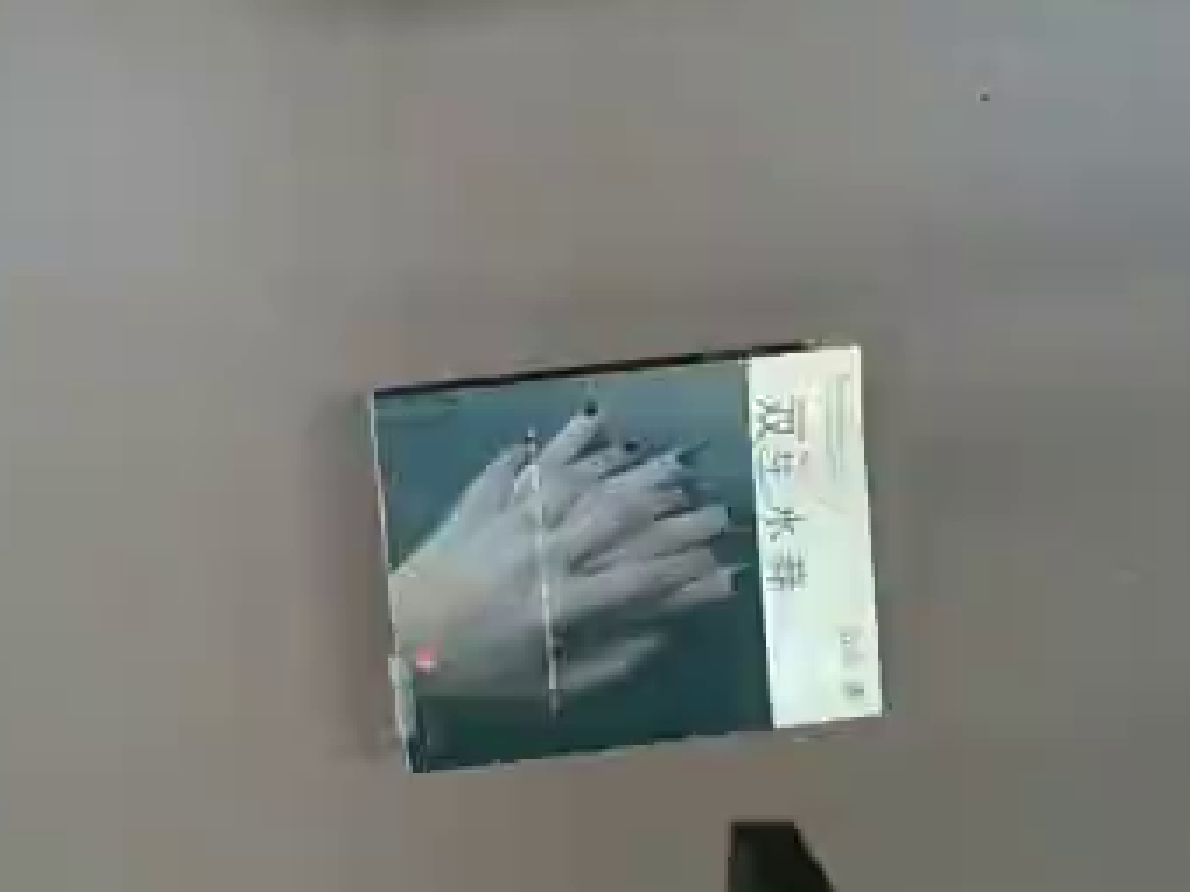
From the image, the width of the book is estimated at 208 millimetres.
